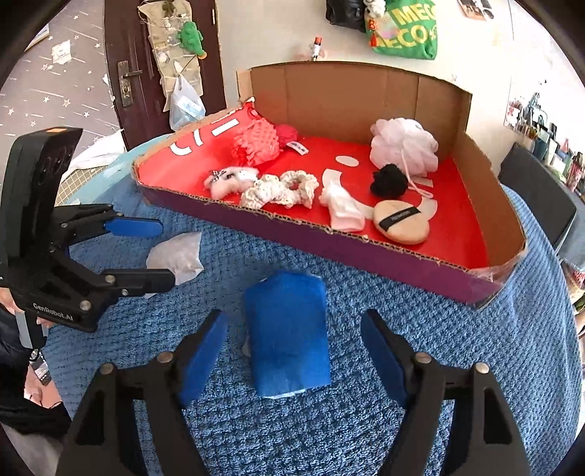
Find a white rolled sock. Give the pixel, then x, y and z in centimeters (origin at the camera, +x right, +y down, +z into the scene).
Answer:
[342, 206], at (3.9, -3.8, 17.2)

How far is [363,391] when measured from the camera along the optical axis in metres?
0.10

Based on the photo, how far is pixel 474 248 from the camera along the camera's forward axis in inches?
5.42

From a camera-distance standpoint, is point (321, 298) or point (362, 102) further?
point (362, 102)

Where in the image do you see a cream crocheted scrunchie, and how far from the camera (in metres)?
(281,190), 0.184 metres

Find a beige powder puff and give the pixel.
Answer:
(400, 223)

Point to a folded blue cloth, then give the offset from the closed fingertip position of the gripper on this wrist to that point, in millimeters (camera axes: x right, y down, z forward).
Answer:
(287, 333), offset (-4, 5, -17)

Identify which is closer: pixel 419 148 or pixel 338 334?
pixel 338 334

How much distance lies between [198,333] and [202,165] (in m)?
0.24

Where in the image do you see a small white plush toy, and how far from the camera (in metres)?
(230, 179), 0.221 metres

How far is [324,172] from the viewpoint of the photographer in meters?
0.25

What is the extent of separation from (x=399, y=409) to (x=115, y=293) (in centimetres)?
17.7

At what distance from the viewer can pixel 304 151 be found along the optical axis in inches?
11.47

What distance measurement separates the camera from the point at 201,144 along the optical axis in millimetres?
275

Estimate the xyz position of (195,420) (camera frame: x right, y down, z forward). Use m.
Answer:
(-0.054, 0.092, 0.090)

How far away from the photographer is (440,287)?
0.415 feet

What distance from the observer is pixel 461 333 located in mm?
114

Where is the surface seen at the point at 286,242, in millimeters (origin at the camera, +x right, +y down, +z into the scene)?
(-5, -9, 169)

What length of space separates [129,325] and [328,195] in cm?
19.3

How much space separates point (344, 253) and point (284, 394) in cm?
9.3

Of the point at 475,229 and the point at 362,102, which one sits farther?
the point at 362,102

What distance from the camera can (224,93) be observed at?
1.21 meters

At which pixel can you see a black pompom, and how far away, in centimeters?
(389, 179), 19.4 centimeters
